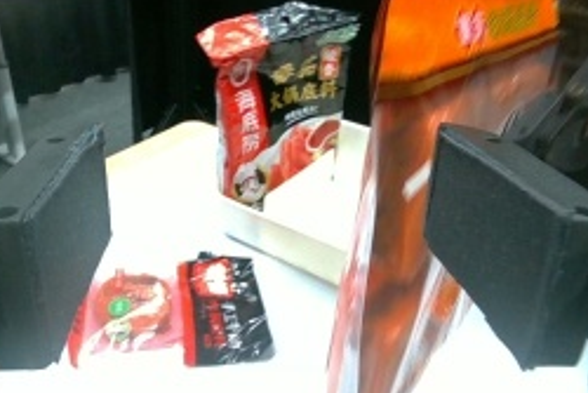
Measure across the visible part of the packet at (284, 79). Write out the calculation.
True size ≈ 15.8 cm
Edge pixels: (274, 7), (298, 172)
Size in pixels = √((298 - 274)² + (172 - 7)²) = 167 px
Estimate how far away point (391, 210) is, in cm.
14.5
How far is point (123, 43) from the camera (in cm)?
274.9
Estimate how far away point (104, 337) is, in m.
0.376
